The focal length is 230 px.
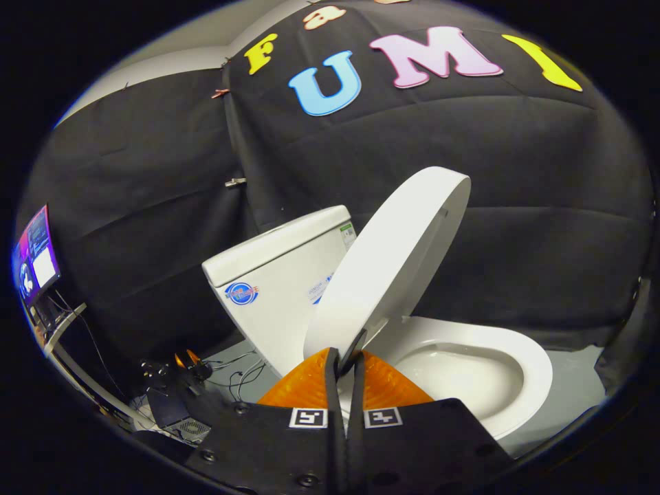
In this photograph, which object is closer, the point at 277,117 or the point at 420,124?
the point at 420,124

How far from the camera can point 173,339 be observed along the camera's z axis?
90.4 centimetres

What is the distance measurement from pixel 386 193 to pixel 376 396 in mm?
706

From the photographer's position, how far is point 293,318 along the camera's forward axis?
40.4 cm

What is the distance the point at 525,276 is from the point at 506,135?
18.13 inches

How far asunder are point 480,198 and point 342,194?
491 millimetres

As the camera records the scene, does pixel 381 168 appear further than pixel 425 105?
Yes

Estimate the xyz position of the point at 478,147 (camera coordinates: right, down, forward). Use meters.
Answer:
(0.384, -0.313, 0.447)

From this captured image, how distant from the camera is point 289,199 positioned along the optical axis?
106.0 centimetres

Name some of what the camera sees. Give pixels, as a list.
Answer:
- white lid [393,257]
- monitor [36,254]

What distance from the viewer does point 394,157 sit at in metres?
0.630

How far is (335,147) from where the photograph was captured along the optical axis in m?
0.763

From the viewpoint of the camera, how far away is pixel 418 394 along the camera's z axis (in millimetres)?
73

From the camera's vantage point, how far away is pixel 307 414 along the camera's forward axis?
0.059 m

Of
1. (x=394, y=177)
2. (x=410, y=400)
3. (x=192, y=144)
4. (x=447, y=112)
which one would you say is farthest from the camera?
(x=192, y=144)

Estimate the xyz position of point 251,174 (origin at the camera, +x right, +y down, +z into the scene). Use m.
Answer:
(-0.432, -0.457, 1.118)

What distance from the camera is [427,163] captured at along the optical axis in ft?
1.867

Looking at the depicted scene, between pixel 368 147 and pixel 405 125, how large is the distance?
0.158m
